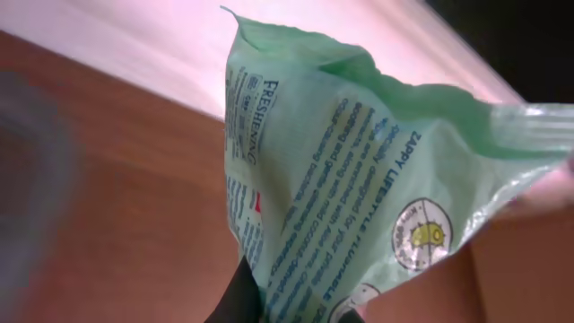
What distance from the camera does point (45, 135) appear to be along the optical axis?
1.404ft

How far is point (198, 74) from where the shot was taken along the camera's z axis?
0.499m

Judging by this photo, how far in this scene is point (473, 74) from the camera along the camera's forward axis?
0.474 meters

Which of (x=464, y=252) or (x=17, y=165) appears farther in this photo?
(x=464, y=252)

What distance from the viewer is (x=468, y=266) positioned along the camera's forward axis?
39.91 inches

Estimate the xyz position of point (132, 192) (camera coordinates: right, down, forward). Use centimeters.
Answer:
(-25.3, 4.9, 47.0)

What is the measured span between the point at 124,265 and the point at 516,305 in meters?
1.086

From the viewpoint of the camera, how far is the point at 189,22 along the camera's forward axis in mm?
412

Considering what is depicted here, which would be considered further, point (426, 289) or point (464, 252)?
point (464, 252)

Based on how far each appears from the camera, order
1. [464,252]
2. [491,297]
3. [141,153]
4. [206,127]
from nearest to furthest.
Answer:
[141,153], [206,127], [491,297], [464,252]

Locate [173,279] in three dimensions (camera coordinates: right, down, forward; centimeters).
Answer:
(-18.2, 18.6, 46.0)

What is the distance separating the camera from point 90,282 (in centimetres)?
39.8

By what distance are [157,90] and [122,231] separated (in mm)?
262

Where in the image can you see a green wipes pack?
(360, 179)

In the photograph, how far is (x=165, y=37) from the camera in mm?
436

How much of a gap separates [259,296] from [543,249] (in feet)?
3.786

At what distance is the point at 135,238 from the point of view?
0.450 meters

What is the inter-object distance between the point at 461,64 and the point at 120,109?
1.877 ft
